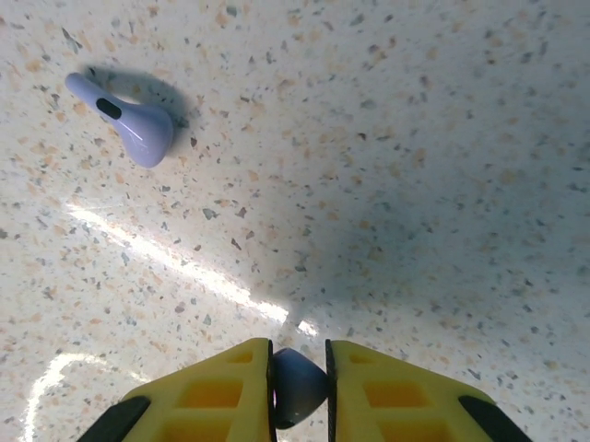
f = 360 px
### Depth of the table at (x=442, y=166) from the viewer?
9.7 cm.

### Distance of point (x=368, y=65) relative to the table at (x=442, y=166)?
3.3 cm.

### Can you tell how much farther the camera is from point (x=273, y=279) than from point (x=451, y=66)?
2.1 cm.

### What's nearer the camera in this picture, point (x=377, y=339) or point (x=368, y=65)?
Point (x=368, y=65).

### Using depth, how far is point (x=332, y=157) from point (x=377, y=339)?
5.9 cm.

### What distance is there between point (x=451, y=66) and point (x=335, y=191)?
4.3 cm.

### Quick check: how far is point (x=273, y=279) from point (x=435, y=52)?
7.7 cm.

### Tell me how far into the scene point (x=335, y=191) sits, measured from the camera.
10.2 cm.

